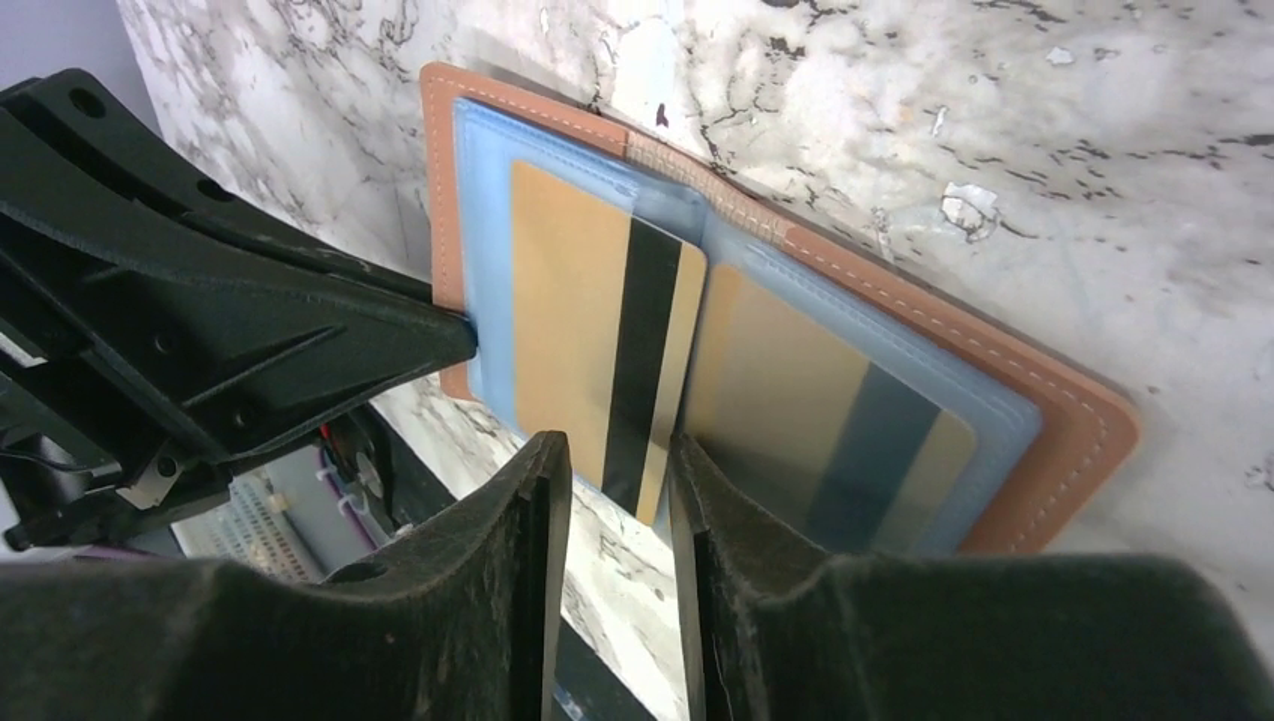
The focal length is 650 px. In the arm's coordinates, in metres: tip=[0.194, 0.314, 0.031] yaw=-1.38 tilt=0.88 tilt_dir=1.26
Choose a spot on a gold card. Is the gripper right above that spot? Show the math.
Gold card: pixel (601, 361)
Spot straight below the gripper: (652, 428)
Gap right in the image ≈ -0.016 m
Gap up in the image ≈ 0.013 m
Image right, in the arm's axes = (cos(yaw), sin(yaw)) = (cos(-1.38), sin(-1.38)) = (0.190, -0.982)
Image up, in the arm's axes = (-sin(yaw), cos(yaw)) = (0.982, 0.190)
Move = gap right × image right + gap up × image up = -0.016 × (0.190, -0.982) + 0.013 × (0.982, 0.190) = (0.010, 0.018) m
New position = tip + move = (0.194, 0.314) + (0.010, 0.018) = (0.204, 0.332) m
Distance to move = √(0.010² + 0.018²) = 0.021 m
Lined up (within 0.02 m)? 0.021 ≥ 0.02, so no
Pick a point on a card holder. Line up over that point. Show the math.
Card holder: pixel (1050, 436)
Spot straight below the gripper: (652, 428)
Gap right in the image ≈ 0.077 m
Gap up in the image ≈ 0.033 m
Image right, in the arm's axes = (cos(yaw), sin(yaw)) = (cos(-1.38), sin(-1.38)) = (0.190, -0.982)
Image up, in the arm's axes = (-sin(yaw), cos(yaw)) = (0.982, 0.190)
Move = gap right × image right + gap up × image up = 0.077 × (0.190, -0.982) + 0.033 × (0.982, 0.190) = (0.047, -0.069) m
New position = tip + move = (0.194, 0.314) + (0.047, -0.069) = (0.241, 0.245) m
Distance to move = √(0.047² + (-0.069)²) = 0.083 m
Already lined up (within 0.02 m)? 0.083 ≥ 0.02, so no
